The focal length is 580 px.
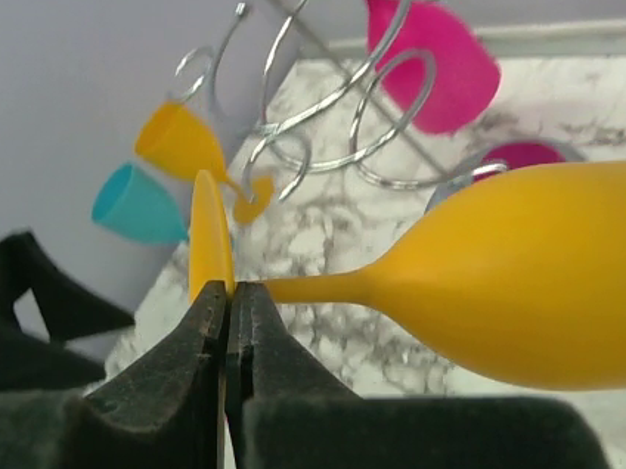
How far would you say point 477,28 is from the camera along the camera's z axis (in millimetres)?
639

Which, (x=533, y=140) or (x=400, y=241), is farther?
(x=533, y=140)

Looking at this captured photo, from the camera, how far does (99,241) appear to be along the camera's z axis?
816 millimetres

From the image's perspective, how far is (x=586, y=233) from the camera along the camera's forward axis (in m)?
0.175

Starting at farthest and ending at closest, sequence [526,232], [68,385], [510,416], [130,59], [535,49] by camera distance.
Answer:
[130,59] > [535,49] > [68,385] > [526,232] > [510,416]

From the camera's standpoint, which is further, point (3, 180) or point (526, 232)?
point (3, 180)

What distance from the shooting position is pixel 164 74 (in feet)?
2.686

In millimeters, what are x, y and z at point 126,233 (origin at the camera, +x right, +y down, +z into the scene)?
(-220, -1, 668)

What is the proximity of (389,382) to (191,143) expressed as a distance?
0.353 m

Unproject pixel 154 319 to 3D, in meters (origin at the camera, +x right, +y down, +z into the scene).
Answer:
(-0.219, 0.117, 0.789)

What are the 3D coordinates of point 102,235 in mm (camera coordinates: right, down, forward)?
(-305, 1, 817)

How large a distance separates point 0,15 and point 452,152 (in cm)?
57.3

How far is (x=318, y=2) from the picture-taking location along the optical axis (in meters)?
0.768

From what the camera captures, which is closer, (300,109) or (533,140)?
(533,140)

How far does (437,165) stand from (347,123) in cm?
17.9

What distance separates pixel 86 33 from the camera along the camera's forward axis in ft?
2.451

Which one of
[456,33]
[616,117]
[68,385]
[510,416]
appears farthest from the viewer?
[616,117]

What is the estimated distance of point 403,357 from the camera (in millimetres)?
489

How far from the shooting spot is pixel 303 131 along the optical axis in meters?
0.767

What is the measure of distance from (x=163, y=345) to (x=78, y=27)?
76.3cm

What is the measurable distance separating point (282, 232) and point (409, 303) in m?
0.512

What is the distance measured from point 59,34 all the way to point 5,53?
7.4cm

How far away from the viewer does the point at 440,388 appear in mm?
454
